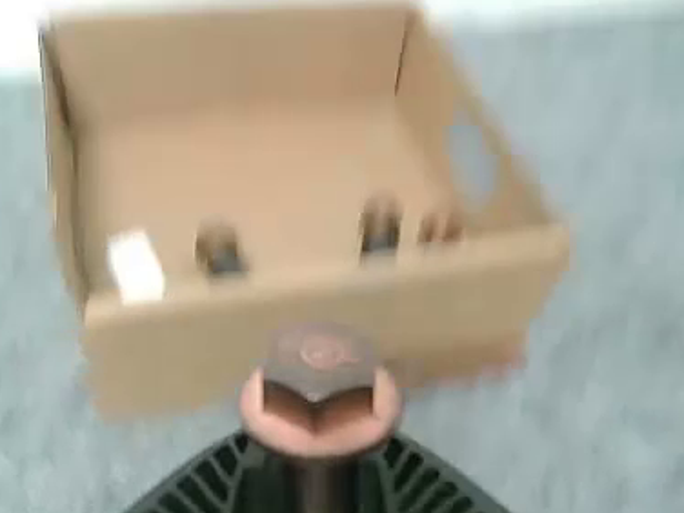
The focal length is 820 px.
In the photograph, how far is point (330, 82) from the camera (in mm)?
469

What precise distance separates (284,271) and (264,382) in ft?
0.898

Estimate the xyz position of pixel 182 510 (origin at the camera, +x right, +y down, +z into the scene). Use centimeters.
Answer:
(-2.1, 3.3, 10.6)

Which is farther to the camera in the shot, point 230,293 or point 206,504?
point 230,293

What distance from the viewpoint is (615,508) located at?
0.325 meters

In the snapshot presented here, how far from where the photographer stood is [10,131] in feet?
1.454

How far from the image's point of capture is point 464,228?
0.415 meters

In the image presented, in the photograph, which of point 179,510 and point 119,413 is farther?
point 119,413

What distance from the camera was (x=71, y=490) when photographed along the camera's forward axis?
0.998ft

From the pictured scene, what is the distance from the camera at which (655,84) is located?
0.547 meters

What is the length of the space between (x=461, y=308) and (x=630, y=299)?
0.378 feet

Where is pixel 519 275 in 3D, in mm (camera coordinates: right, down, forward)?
(72, 8, 332)

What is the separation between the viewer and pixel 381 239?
39.9 cm

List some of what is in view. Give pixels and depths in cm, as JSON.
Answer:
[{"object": "cardboard box", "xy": [184, 352], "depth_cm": 31.0}, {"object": "copper bolt", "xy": [315, 412], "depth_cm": 11.4}]

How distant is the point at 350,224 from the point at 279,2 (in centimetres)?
12.0

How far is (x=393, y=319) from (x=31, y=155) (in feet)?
0.721

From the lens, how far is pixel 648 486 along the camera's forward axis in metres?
0.334

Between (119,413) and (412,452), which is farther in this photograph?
(119,413)
